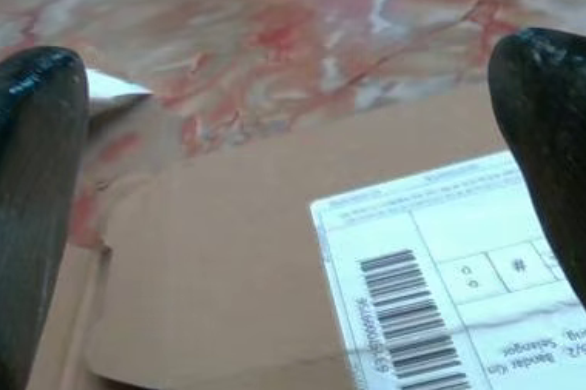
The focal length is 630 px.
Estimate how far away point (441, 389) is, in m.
0.145
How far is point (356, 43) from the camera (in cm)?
35.3
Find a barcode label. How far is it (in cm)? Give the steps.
Position in the image: (424, 358)
Opposite edges: (386, 347), (446, 328)
Size in pixels = sqrt((446 - 386)^2 + (347 - 328)^2) = 63 px
Physical size ≈ 1.6 cm
Depth = focal length * physical size / size in pixels = 630 * 1.6 / 63 = 16.0 cm
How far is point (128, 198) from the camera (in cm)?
24.9
